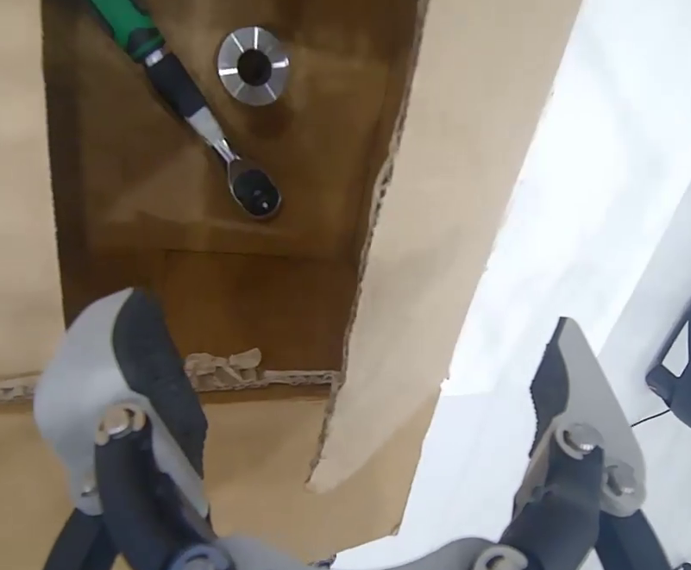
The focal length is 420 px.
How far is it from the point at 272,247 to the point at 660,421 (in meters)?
2.758

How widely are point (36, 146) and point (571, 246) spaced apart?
0.481 meters

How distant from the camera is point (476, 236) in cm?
19.4

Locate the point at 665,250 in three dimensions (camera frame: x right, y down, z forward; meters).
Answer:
(1.226, -0.134, 1.528)

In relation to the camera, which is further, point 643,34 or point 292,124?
point 643,34

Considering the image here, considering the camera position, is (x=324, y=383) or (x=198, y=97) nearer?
(x=324, y=383)

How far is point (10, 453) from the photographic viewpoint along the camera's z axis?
16.2 centimetres

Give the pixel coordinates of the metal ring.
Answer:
(253, 65)

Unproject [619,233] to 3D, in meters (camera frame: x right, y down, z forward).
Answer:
(0.322, -0.061, 0.474)

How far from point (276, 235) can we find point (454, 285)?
0.565ft

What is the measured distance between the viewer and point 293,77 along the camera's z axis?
287mm

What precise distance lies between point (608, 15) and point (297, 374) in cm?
39.4

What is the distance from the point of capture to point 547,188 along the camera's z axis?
1.344ft

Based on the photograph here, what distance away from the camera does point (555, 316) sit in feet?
1.651

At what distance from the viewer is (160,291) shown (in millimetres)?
260

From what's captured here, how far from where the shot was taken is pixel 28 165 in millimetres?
139

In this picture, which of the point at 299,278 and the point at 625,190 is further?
the point at 625,190

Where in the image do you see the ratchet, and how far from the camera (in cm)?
[171, 82], 25.0 cm

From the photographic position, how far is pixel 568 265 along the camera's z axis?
47.0 centimetres
